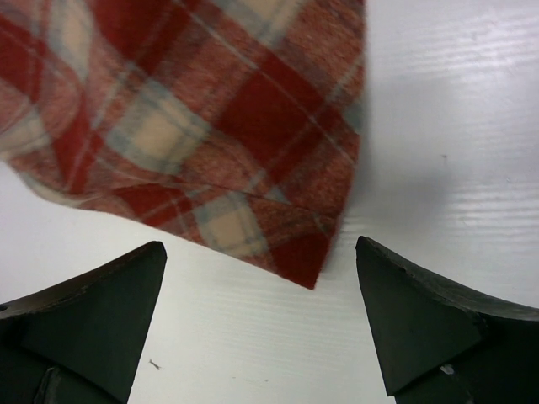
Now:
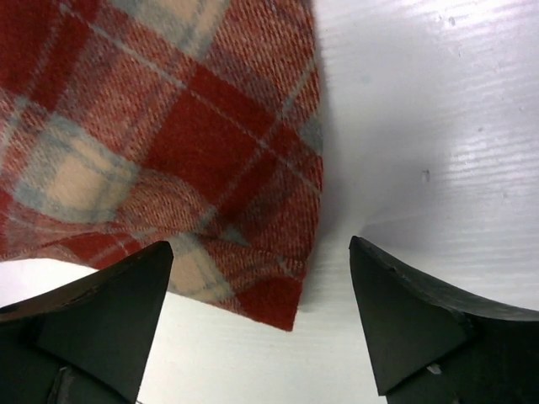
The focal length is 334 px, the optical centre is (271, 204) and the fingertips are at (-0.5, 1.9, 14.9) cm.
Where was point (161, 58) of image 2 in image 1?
[241, 44]
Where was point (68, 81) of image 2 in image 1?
[166, 54]
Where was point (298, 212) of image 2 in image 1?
[334, 178]
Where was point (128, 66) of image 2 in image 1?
[214, 48]
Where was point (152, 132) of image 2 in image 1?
[227, 99]
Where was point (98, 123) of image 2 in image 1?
[184, 89]
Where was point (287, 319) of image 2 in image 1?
[312, 277]
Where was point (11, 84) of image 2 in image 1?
[126, 51]
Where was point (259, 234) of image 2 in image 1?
[299, 194]
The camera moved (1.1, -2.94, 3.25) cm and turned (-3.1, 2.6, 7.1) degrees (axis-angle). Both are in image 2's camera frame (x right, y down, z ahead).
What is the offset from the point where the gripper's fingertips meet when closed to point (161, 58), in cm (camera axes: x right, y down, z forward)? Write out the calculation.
Same point in image 1: (241, 44)
Lens distortion: small
Corrected for the turn = (241, 44) rotated by (3.1, -2.6, -7.1) degrees = (203, 26)
Parallax in x = 203 - 161 = 42 px
Pixels from centre = 203 - 271 = -68 px
Depth = (focal length · move right - pixels from centre · move ahead) / parallax = (334 · 1.1 - (-68) · 3.25) / 42 = (367.4 - (-221)) / 42 = 588.4 / 42 = 14.0 cm
Right of the camera = (x - centre x) · depth / focal length = (161 - 271) · 14.0 / 334 = -4.6 cm
Down from the camera = (y - centre y) · depth / focal length = (58 - 204) · 14.0 / 334 = -6.1 cm
Offset = (right, down, depth) - fingertips = (-4.6, -6.1, 14.0) - (-0.5, 1.9, 14.9) = (-4.1, -8.0, -0.9) cm
Between the fingers? no
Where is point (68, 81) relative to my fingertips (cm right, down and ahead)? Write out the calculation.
Same point in image 1: (166, 54)
Lens distortion: small
Corrected for the turn = (166, 54) rotated by (3.1, -2.6, -7.1) degrees = (126, 45)
Parallax in x = 126 - 68 = 58 px
Pixels from centre = 126 - 271 = -145 px
Depth = (focal length · move right - pixels from centre · move ahead) / parallax = (334 · 1.1 - (-145) · 3.25) / 58 = (367.4 - (-471.25)) / 58 = 838.65 / 58 = 14.5 cm
Right of the camera ≈ -9.0 cm
Down from the camera ≈ -5.4 cm
Offset = (right, down, depth) - fingertips = (-9.0, -5.4, 14.5) - (-0.5, 1.9, 14.9) = (-8.5, -7.3, -0.4) cm
Between the fingers? no
